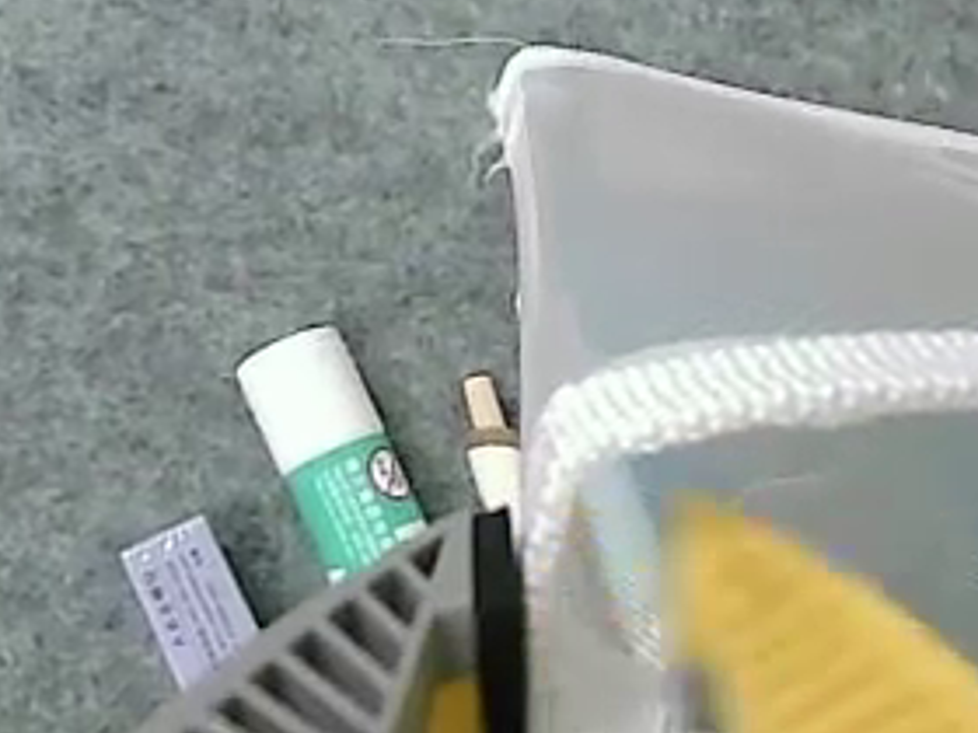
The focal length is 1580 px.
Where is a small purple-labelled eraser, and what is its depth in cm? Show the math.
Location: (190, 595)
Endpoints: (148, 621), (235, 577)
Apparent size = √((235 − 148)² + (621 − 577)²) = 97 px
True size ≈ 1.5 cm
Distance = focal length × true size / apparent size = 1580 × 1.5 / 97 = 24.4 cm
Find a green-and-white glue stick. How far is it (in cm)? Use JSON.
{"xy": [330, 493], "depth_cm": 27.4}
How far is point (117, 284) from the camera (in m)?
0.290
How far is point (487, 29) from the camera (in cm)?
31.7
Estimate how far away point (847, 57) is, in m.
0.331
